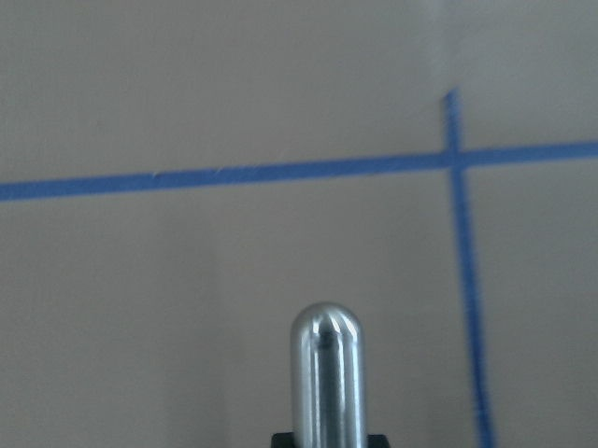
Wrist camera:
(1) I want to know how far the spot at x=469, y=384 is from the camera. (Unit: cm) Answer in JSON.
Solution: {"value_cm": 23.3}
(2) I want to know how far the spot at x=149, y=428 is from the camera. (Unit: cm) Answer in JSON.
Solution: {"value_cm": 21.9}
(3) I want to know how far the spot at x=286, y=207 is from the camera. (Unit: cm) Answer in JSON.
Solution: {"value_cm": 23.9}
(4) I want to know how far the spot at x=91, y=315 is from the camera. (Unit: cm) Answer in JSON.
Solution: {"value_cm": 22.6}
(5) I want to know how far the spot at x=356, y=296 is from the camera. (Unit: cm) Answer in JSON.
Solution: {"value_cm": 23.5}
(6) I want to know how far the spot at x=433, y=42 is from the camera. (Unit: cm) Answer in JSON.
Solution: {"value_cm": 25.7}
